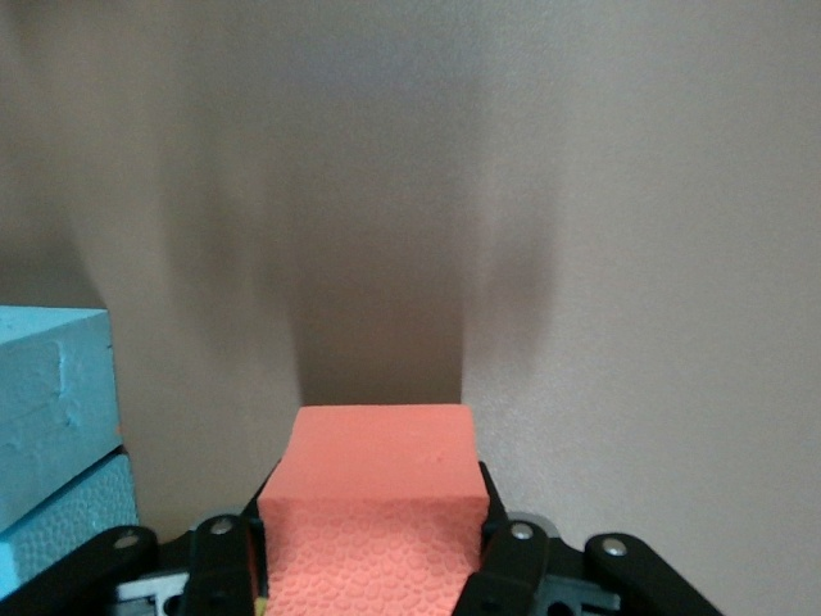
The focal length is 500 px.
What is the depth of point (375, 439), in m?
0.151
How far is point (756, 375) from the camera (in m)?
0.183
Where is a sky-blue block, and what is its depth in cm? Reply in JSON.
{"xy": [58, 392], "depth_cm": 17.4}
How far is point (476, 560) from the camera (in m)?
0.127
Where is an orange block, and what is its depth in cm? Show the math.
Pixel: (372, 503)
Endpoints: (259, 510), (486, 510)
Apparent size = 486 − 259 = 227 px
Actual size ≈ 5.6 cm
Distance from the camera = focal length × actual size ÷ apparent size = 500 × 5.6 ÷ 227 = 12.3 cm
